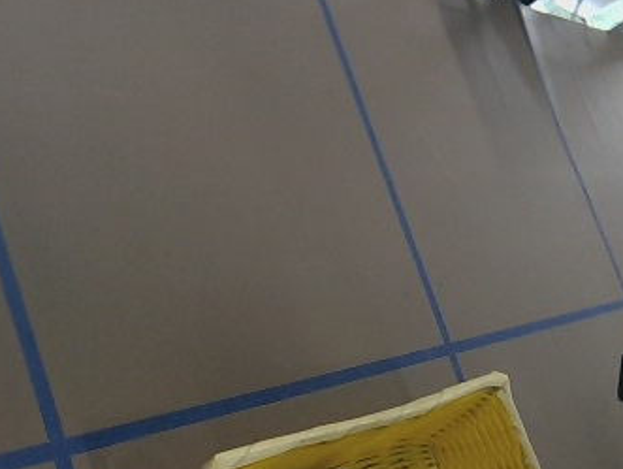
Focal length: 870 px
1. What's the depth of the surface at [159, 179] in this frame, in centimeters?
58.5 centimeters
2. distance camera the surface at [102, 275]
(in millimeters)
520 millimeters
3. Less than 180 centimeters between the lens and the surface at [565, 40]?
Yep
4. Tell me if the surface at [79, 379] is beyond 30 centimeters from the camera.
Yep
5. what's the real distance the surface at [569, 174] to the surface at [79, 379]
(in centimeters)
75.5 centimeters
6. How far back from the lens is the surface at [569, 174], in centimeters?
107.6 centimeters
